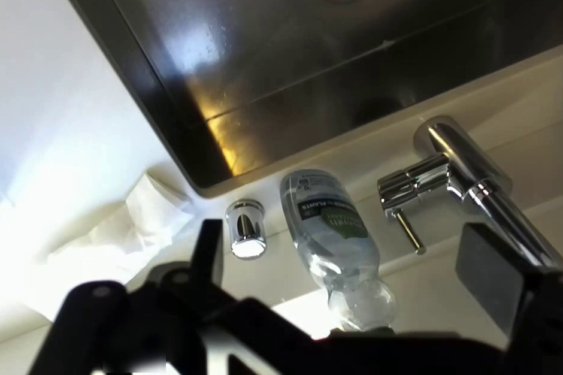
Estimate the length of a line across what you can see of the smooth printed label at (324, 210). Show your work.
True size ≈ 7.1 cm
Opposite edges: (302, 201), (365, 228)
Apparent size = √((365 - 302)² + (228 - 201)²) = 69 px
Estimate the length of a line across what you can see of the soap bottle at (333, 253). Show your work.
True size ≈ 7.4 cm
Opposite edges: (307, 268), (370, 235)
Apparent size = √((370 - 307)² + (268 - 235)²) = 71 px
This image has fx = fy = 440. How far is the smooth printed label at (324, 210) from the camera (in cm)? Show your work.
Depth = focal length · true size / apparent size = 440 · 7.1 / 69 = 45.3 cm
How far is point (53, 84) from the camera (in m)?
0.384
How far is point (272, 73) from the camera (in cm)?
61.3
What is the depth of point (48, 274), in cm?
49.5
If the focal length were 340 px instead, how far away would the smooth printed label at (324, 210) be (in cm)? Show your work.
Depth = focal length · true size / apparent size = 340 · 7.1 / 69 = 35.0 cm
